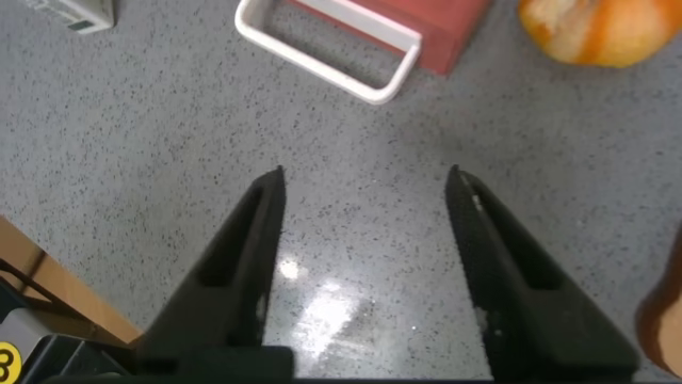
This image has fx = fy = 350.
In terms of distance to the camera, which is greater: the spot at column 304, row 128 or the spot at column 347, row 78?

spot at column 304, row 128

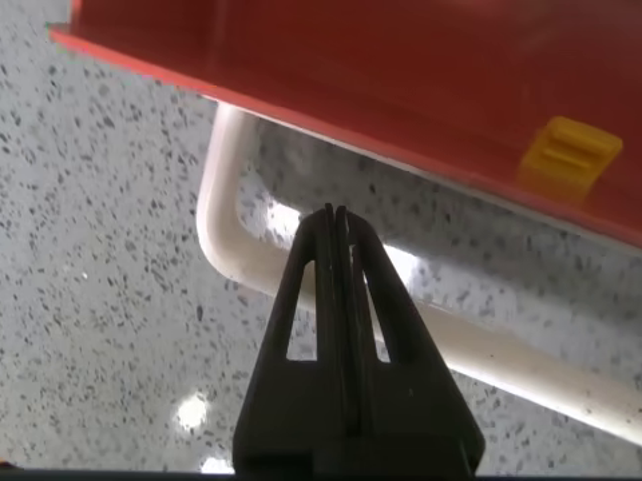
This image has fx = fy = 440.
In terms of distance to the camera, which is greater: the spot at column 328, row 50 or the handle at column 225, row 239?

handle at column 225, row 239

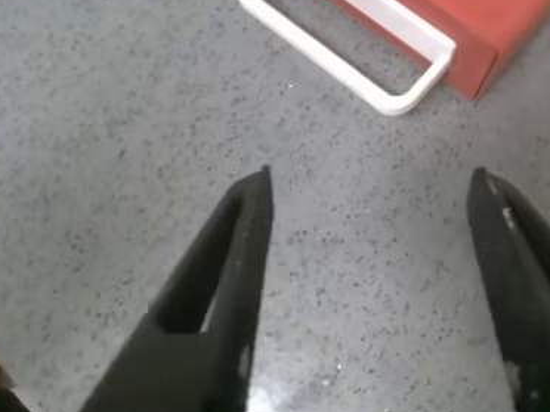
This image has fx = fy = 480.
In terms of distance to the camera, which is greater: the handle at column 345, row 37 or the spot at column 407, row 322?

handle at column 345, row 37

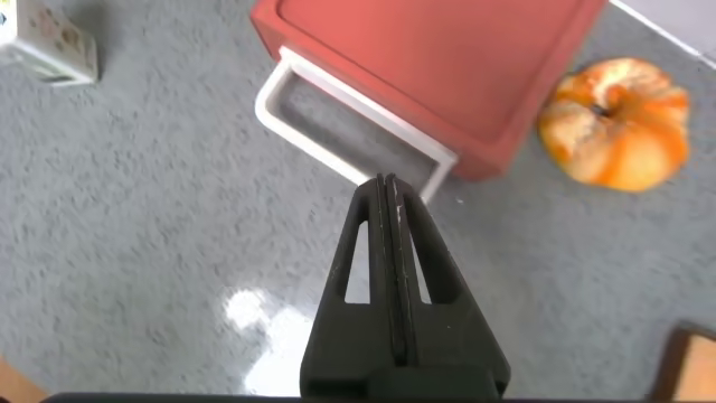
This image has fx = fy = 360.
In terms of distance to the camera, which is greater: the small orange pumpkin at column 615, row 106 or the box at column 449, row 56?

small orange pumpkin

